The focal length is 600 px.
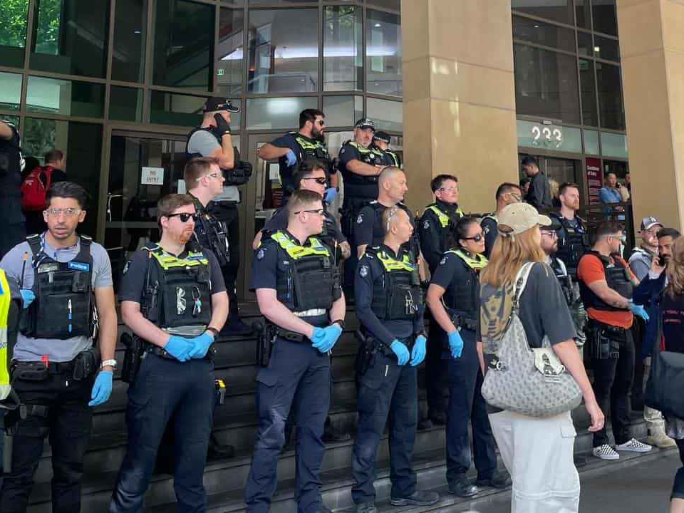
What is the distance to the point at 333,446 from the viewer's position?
474 cm

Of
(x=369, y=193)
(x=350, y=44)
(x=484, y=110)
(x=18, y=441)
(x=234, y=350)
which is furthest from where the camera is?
(x=350, y=44)

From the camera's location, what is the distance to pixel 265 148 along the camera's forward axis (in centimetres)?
637

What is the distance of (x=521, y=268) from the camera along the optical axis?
10.2 feet

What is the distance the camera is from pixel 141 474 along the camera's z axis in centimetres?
342

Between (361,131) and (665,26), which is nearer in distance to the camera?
(361,131)

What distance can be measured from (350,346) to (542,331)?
11.6ft

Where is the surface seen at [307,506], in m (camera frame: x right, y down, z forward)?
(-0.21, 1.55, 3.72)

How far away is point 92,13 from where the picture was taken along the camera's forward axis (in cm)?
980

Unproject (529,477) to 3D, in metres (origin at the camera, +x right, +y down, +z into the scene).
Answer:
(0.89, 1.05, 2.84)

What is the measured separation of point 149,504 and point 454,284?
278cm

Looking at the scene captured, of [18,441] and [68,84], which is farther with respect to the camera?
[68,84]

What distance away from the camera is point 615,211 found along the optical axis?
1029cm

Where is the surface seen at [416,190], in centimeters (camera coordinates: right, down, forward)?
(96, -85, 770)

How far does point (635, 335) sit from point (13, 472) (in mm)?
6444

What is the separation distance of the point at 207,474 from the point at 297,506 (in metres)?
0.78

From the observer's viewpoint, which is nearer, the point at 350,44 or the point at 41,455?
the point at 41,455

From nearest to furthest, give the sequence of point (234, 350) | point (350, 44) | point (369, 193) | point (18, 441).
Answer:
1. point (18, 441)
2. point (234, 350)
3. point (369, 193)
4. point (350, 44)

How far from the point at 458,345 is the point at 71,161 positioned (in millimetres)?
7122

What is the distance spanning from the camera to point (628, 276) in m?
6.23

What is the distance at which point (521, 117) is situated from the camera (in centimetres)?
1289

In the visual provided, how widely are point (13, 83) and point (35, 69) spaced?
38 centimetres

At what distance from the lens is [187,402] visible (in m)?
3.60
